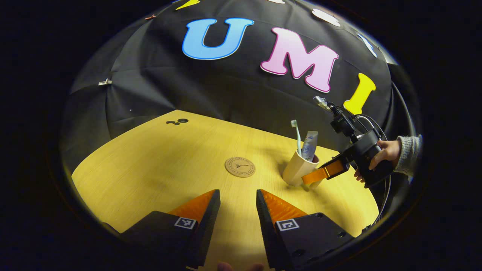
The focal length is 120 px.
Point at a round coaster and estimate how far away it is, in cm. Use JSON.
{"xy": [240, 167], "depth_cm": 33.8}
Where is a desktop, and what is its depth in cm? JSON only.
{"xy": [158, 158], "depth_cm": 27.6}
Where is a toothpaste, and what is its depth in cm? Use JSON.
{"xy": [309, 146], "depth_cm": 30.4}
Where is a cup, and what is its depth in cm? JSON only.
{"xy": [299, 169], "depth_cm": 28.7}
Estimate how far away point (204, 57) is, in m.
0.41
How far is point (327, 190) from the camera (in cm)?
29.7
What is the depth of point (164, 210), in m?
0.15
